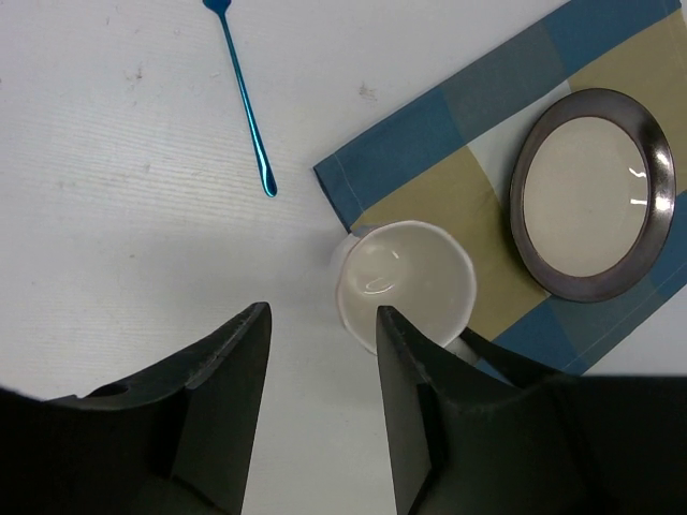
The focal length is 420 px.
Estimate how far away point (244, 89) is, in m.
0.353
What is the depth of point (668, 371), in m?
0.533
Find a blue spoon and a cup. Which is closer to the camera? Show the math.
Blue spoon: at (268, 182), depth ≈ 36.9 cm
Cup: at (409, 265), depth ≈ 28.6 cm
Comparison: 28.6 < 36.9
Closer to the camera: cup
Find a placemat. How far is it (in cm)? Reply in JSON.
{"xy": [435, 165], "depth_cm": 40.7}
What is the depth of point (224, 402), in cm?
9.4
